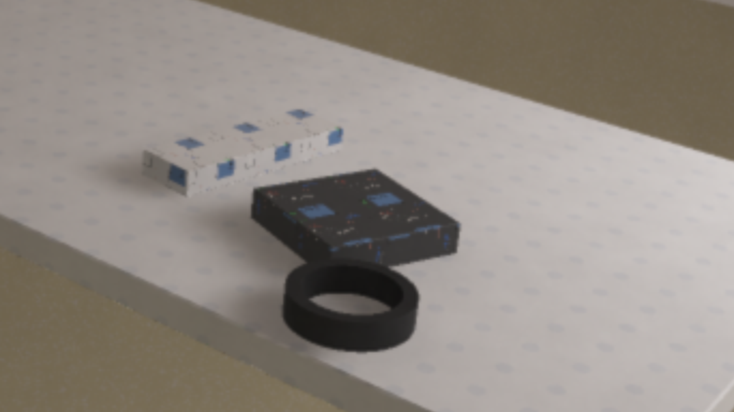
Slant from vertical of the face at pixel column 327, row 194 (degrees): 90 degrees
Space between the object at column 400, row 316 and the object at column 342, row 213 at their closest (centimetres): 1 cm
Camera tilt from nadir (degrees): 66 degrees
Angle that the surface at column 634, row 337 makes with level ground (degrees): 0 degrees
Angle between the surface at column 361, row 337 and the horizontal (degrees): 90 degrees
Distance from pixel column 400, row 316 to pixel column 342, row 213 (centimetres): 16 cm
